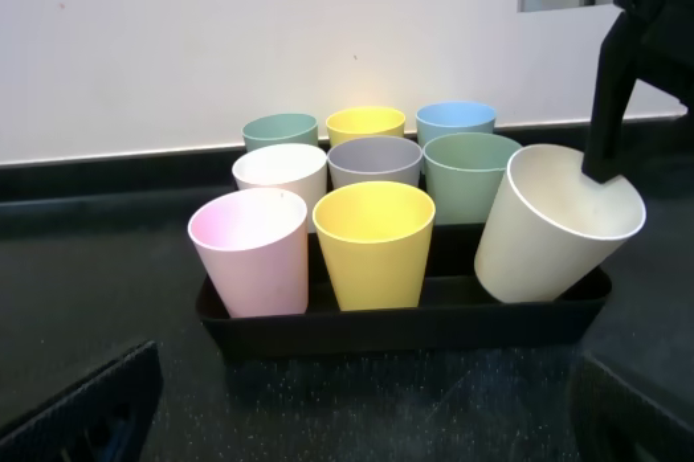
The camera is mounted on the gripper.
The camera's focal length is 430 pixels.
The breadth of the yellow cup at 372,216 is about 7.0 cm.
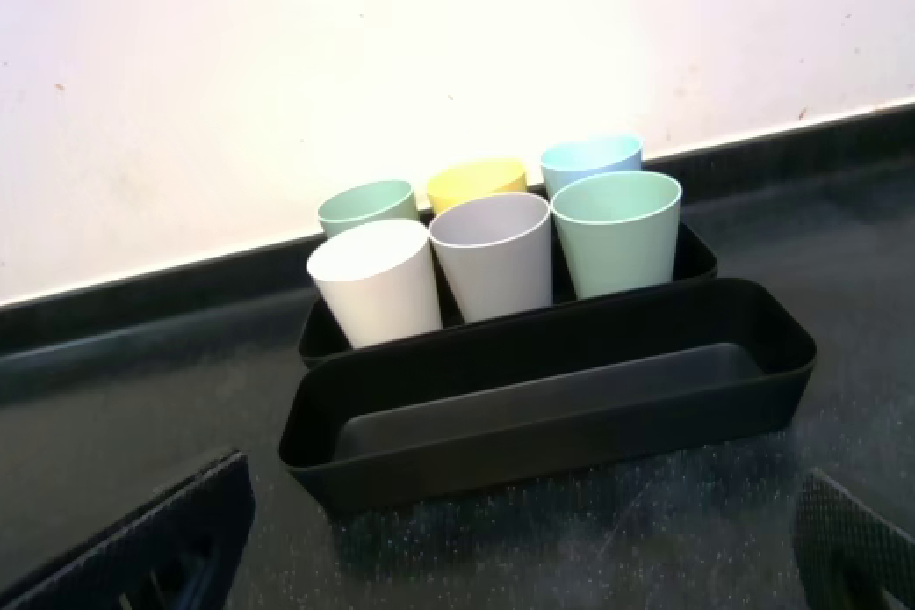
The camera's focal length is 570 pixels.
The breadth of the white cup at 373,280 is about 7.2 cm.
